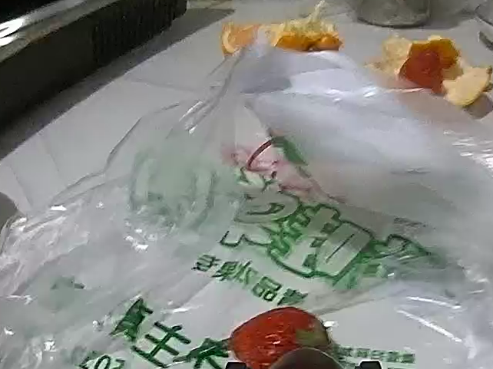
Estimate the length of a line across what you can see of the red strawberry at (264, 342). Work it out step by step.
True size ≈ 3.3 cm
Edges: (234, 355), (320, 321)
Size in the image = √((320 − 234)² + (355 − 321)²) = 92 px
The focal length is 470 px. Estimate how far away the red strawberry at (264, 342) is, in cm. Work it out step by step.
Depth = focal length × true size / size in the image = 470 × 3.3 / 92 = 16.9 cm
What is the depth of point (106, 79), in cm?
42.2
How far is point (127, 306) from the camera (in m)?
0.207
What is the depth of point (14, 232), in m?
0.216
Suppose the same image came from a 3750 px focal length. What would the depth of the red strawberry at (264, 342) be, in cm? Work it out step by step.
Depth = focal length × true size / size in the image = 3750 × 3.3 / 92 = 134.5 cm
